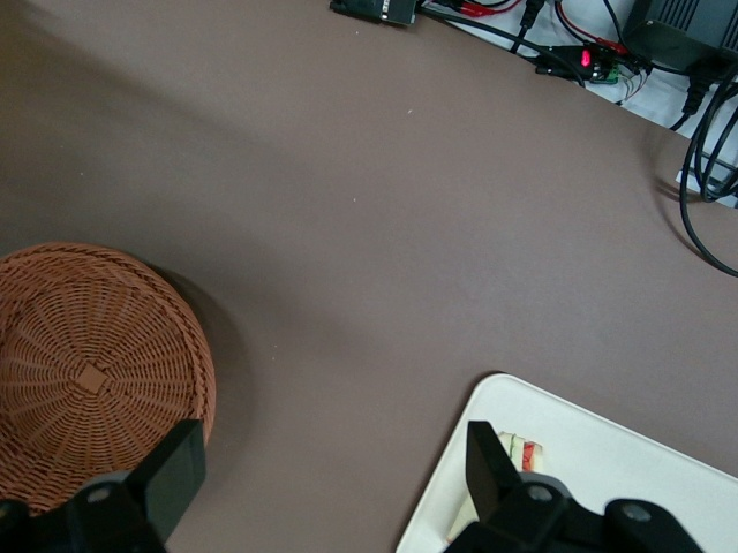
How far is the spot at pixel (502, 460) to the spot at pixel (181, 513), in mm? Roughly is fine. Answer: About 95 mm, straight-line.
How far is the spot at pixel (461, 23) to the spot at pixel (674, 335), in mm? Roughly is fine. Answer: About 417 mm, straight-line.
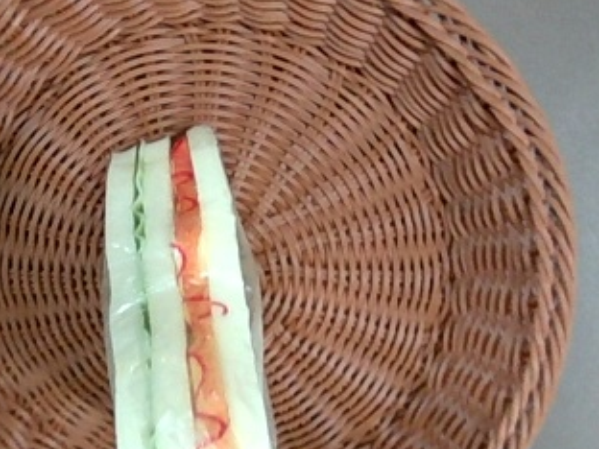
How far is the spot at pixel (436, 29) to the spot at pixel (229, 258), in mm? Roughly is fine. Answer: About 113 mm, straight-line.
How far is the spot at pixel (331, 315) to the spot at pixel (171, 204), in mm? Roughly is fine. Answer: About 94 mm, straight-line.
